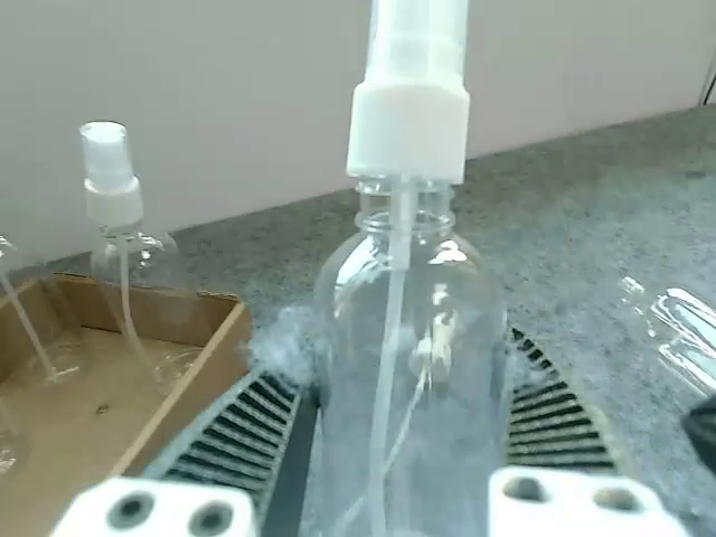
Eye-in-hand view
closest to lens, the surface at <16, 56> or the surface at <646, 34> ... surface at <16, 56>
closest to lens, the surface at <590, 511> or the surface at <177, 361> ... surface at <590, 511>
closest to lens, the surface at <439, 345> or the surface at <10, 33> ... surface at <439, 345>
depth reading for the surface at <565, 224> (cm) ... 39
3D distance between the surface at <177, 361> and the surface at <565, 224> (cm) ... 30
